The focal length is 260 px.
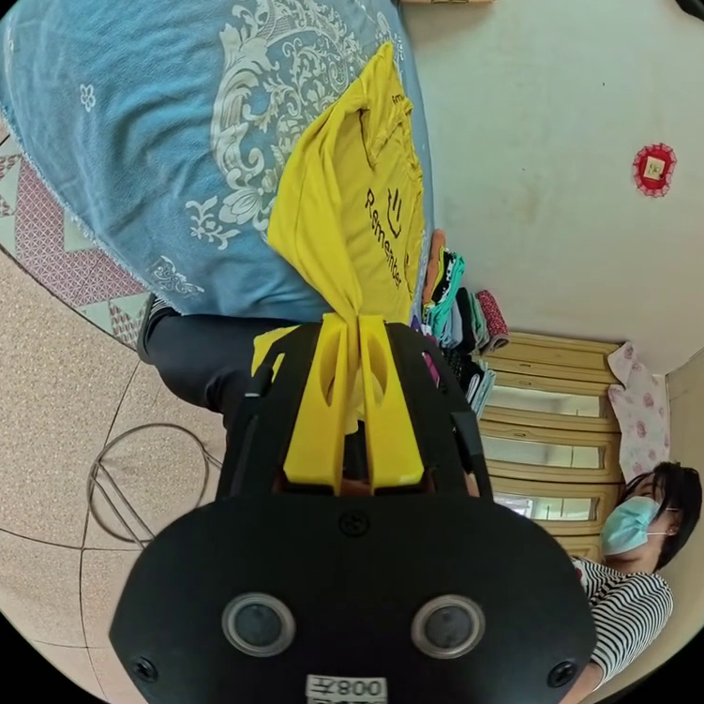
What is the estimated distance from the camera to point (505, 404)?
1.809 m

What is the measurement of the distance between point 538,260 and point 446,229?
60.2cm

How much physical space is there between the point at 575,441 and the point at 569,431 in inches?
3.68

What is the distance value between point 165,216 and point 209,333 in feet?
0.618

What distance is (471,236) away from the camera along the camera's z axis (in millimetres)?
1293

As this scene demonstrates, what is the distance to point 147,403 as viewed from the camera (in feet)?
2.079

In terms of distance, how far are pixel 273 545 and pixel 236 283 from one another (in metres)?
0.295

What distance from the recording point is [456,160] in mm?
918

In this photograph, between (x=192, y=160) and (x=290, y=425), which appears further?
(x=192, y=160)

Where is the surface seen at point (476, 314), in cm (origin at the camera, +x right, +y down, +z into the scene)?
(77.0, -22.0, 151.1)

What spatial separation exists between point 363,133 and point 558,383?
2136 mm

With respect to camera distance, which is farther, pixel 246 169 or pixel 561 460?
pixel 561 460

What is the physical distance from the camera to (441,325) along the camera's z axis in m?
1.226

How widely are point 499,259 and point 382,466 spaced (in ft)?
5.488

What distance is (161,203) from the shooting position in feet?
0.587

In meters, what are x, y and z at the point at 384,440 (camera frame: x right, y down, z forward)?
(0.009, 0.025, 0.073)

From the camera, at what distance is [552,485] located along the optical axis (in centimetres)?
142.8

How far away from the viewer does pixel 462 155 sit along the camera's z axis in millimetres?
886

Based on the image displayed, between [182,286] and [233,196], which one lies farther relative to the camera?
[182,286]

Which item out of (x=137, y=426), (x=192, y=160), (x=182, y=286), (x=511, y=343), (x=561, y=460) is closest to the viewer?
(x=192, y=160)

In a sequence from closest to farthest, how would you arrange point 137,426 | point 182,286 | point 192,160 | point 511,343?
point 192,160 → point 182,286 → point 137,426 → point 511,343

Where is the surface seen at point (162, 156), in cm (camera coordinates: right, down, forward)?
(-14.8, -14.6, 13.4)

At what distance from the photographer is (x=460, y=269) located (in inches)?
44.48
